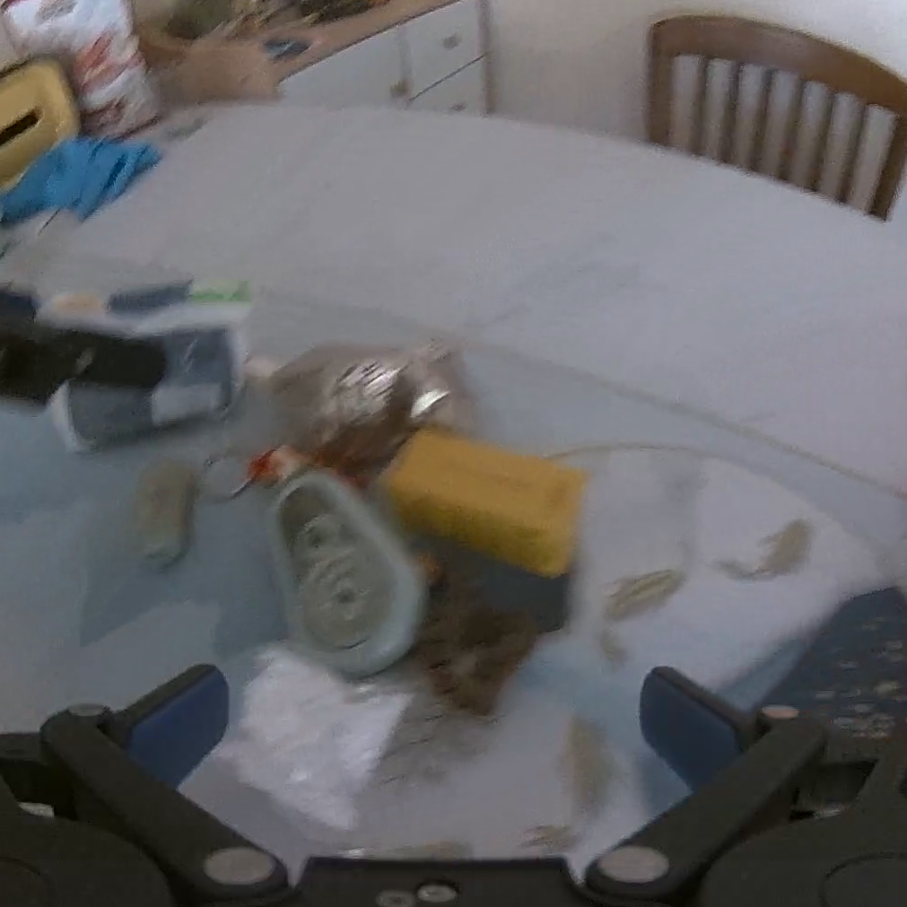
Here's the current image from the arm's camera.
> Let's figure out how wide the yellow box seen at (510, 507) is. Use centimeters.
About 4.0 cm.
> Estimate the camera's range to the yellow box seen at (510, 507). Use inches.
About 9.6 in.
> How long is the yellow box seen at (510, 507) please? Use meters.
About 0.075 m.
